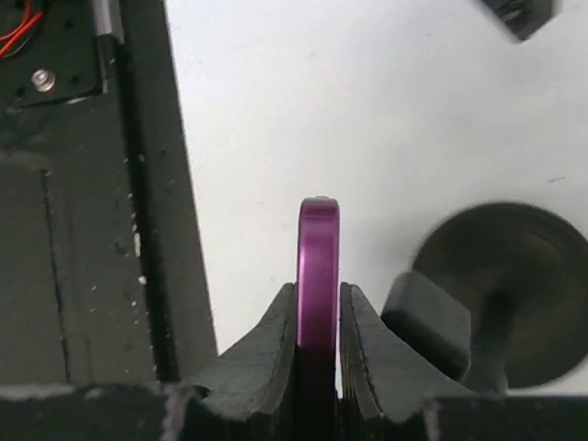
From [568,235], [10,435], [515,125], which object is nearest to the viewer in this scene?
[10,435]

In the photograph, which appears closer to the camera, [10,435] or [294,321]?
[10,435]

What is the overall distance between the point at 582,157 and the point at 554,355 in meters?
0.126

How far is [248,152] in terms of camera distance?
0.356 meters

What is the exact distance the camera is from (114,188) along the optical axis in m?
0.361

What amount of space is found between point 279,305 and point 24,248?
0.304 meters

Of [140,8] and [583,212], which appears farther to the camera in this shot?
[140,8]

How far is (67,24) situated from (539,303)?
365 millimetres

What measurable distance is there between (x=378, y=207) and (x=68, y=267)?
0.694ft

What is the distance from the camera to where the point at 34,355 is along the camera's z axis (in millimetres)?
357

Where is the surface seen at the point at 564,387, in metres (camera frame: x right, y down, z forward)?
(0.168, 0.104, 0.310)

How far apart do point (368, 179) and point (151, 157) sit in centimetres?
15.1

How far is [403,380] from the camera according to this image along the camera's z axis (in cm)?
7.8

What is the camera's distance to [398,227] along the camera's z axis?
0.335m

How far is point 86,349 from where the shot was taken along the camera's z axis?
35.2 centimetres

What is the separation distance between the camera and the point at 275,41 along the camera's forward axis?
0.361 meters

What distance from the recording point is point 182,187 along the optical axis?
14.32 inches

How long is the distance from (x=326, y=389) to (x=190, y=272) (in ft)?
0.869

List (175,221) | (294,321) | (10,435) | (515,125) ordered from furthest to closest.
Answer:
(175,221) → (515,125) → (294,321) → (10,435)

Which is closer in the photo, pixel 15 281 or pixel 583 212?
pixel 583 212

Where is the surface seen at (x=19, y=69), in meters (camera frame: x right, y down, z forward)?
(-0.191, -0.105, 0.375)

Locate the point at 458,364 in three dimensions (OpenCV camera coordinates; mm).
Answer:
(54, 47, 166)

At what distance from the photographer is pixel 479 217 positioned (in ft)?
1.052
